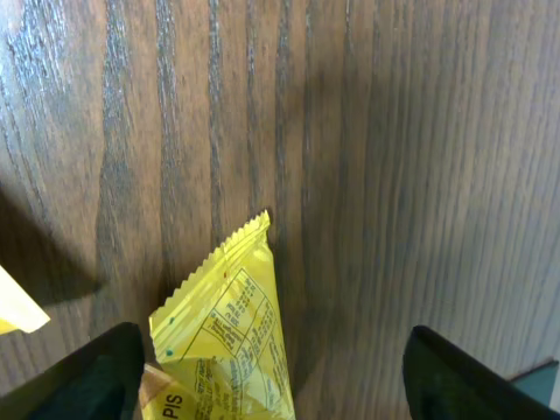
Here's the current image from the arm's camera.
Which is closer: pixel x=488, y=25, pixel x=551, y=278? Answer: pixel x=488, y=25
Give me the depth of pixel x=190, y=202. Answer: 4.3 inches
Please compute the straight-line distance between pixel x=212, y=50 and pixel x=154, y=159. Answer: 1.3 inches
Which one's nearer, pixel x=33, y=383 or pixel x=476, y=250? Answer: pixel x=33, y=383
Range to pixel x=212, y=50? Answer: 3.9 inches
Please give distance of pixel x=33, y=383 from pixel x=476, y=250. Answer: 6.3 inches
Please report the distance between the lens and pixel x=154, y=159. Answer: 4.0 inches
